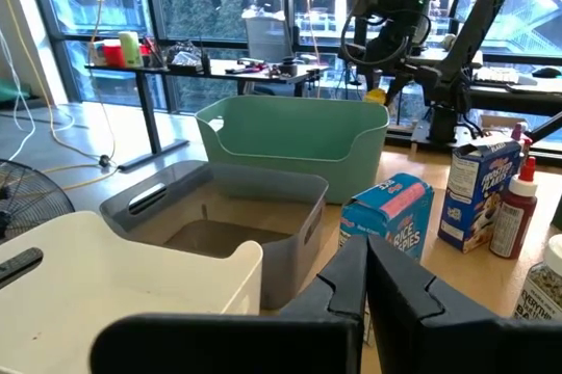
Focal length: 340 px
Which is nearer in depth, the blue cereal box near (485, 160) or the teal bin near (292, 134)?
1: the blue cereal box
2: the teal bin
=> 1
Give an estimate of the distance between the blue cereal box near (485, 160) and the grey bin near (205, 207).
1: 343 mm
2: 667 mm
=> 1
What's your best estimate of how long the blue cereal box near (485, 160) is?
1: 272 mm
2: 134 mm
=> 2
